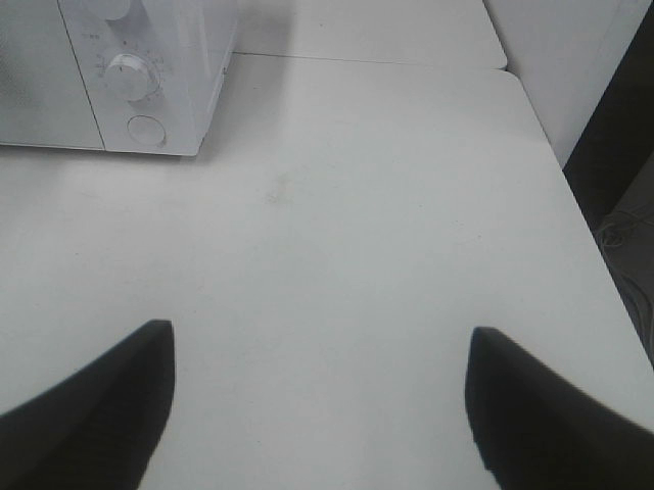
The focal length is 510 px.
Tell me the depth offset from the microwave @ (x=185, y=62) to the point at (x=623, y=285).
643 millimeters
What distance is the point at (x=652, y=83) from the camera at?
877 millimeters
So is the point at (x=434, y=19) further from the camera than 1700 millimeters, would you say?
no
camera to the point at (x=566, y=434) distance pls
82 millimeters
